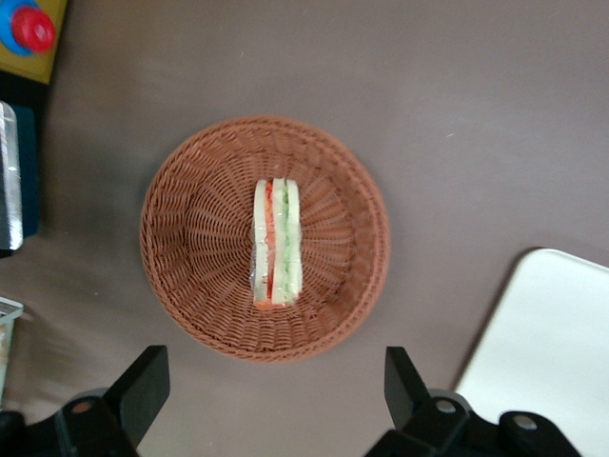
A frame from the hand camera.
Q: Going by the picture, should the red button at (x=35, y=29) be shifted right or left to make it more off-centre?
A: left
Q: If I pad the canvas so the red button at (x=35, y=29) ends up centred, which side needs no padding, left or right?
A: right
Q: Would the round reddish-brown wicker basket at (x=196, y=237) be cut away before the middle if you cropped the photo bit by bit from its right side?
A: no
